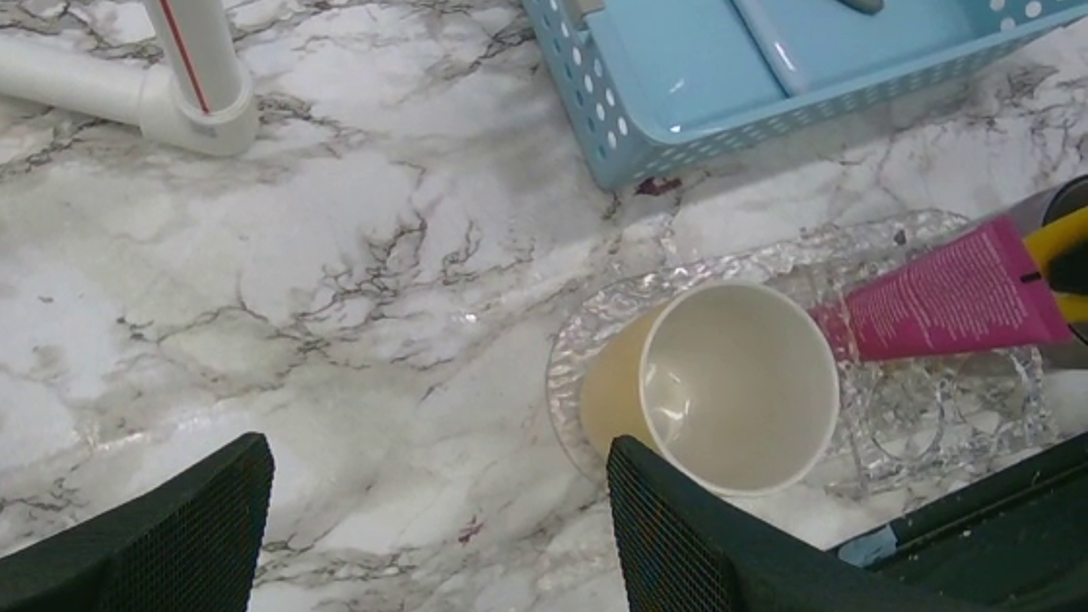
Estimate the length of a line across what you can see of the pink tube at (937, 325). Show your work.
Real span ≈ 7.4 cm
Edges: (869, 361), (1039, 274)
Span in the image = √((1039 - 869)² + (361 - 274)²) = 191 px
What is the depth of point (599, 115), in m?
0.354
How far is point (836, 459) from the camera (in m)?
0.399
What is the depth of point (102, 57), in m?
0.357
